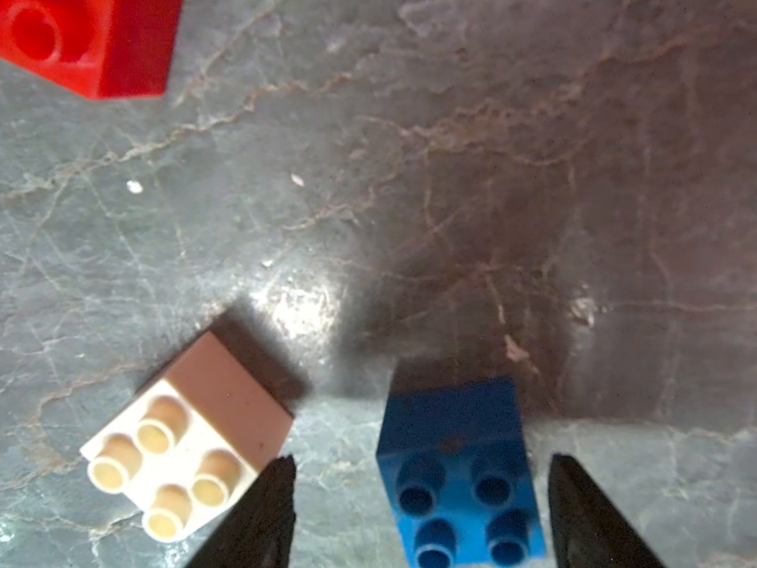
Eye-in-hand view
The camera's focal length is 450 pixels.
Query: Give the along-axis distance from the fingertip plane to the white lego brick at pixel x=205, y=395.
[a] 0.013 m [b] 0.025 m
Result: [a] 0.013 m
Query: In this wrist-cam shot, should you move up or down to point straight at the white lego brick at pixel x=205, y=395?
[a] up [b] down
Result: [a] up
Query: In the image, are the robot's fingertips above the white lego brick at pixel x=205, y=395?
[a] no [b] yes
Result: [a] no
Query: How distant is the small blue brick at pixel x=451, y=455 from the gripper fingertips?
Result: 0.010 m
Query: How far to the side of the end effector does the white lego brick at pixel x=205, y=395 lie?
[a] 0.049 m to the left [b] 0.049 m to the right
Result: [a] 0.049 m to the left
